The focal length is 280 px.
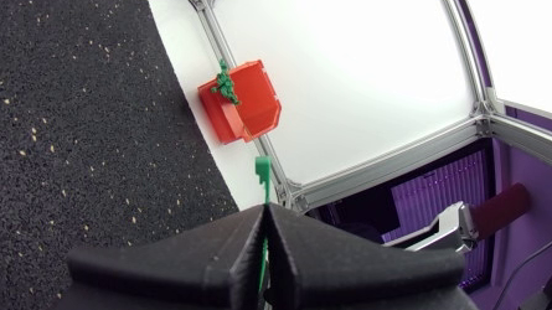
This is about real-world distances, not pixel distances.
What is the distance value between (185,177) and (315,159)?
0.572m

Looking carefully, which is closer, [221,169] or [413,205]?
[221,169]

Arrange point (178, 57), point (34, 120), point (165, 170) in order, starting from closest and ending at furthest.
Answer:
point (34, 120), point (165, 170), point (178, 57)

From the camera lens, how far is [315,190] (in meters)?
0.889

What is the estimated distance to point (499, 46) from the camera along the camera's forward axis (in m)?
0.575

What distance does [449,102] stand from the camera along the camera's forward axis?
0.791 meters

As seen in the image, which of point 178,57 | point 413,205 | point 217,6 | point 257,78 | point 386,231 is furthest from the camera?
point 413,205

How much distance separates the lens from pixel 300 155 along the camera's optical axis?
895mm

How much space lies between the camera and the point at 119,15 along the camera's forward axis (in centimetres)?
32.4

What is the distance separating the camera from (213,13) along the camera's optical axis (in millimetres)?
774

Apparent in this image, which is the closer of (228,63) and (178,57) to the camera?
(178,57)

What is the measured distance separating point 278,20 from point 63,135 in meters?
0.717

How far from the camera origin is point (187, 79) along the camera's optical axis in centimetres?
53.2

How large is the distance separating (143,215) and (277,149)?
648 millimetres

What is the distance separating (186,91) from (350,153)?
0.563 m

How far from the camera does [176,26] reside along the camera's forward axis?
0.557 meters

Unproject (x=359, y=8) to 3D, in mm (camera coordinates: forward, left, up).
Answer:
(732, -253, 434)

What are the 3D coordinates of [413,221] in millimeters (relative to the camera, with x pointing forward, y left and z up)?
(2760, -1501, -743)

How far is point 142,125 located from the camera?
322mm

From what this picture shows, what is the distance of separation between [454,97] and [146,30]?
0.896 m

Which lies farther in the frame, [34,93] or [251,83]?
[251,83]

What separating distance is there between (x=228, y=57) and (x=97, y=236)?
69.2 centimetres

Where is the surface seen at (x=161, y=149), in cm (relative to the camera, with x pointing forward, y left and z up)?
(34.8, 14.9, 0.6)
